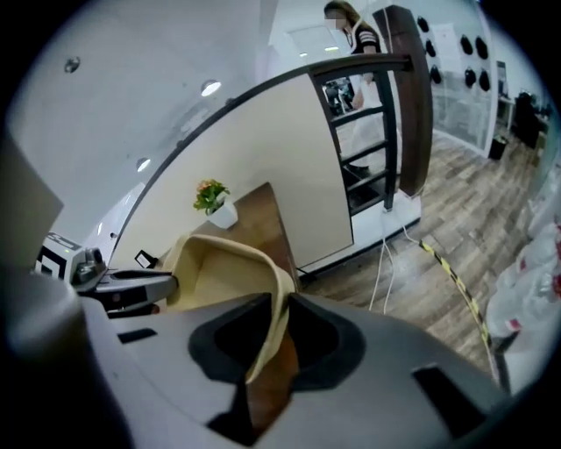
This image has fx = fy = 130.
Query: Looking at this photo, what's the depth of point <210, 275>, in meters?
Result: The depth is 0.164 m.
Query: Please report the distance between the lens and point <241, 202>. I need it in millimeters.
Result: 449 mm.
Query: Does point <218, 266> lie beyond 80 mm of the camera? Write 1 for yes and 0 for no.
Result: 1
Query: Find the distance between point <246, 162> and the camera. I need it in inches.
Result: Depth: 15.5 in.
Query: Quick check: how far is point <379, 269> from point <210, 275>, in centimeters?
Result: About 95.0 cm.
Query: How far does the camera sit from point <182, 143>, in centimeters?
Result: Roughly 31.2 cm.
